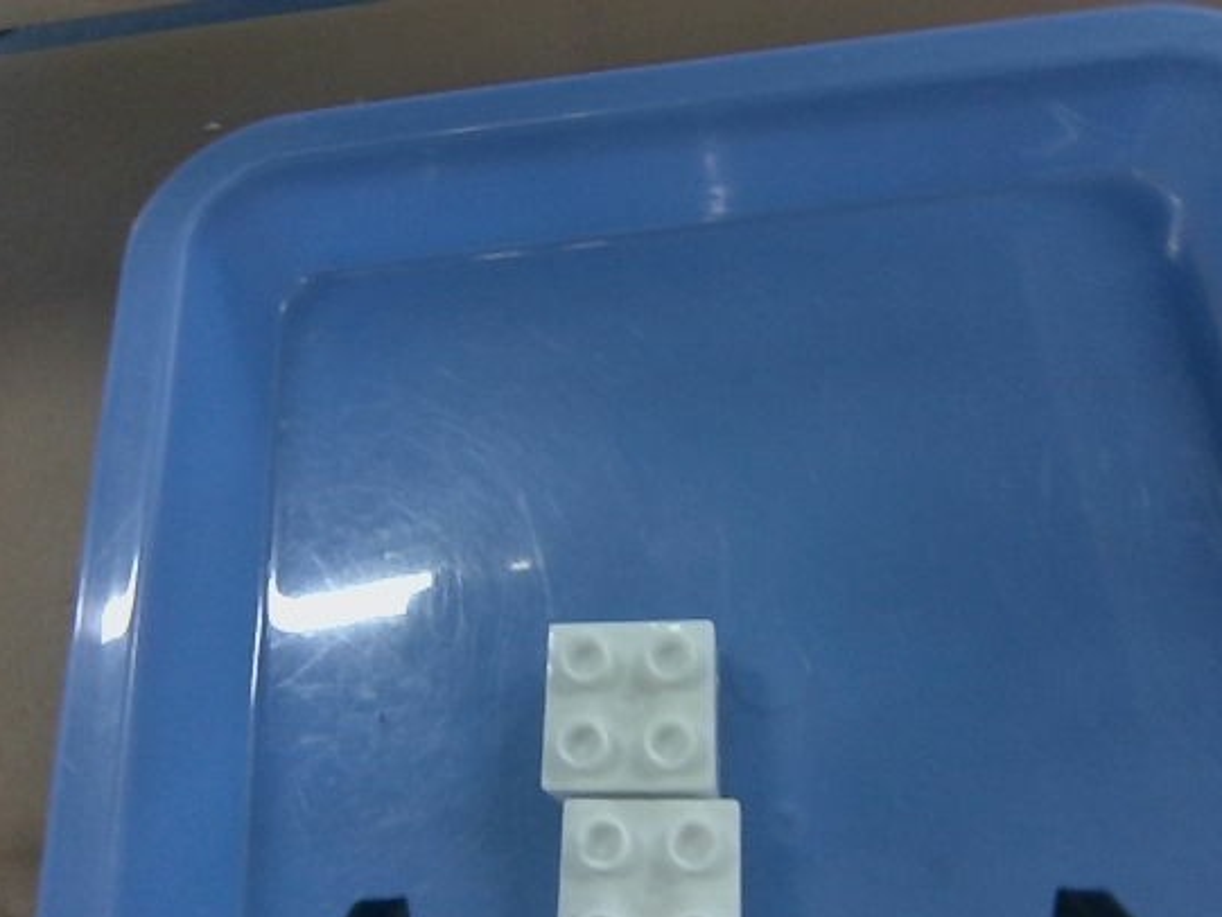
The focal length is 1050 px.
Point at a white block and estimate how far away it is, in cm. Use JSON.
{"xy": [647, 863], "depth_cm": 18.5}
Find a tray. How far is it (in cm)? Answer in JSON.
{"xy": [927, 360], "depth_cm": 23.8}
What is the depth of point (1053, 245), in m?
0.246
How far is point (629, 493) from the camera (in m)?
0.233
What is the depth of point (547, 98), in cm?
23.7
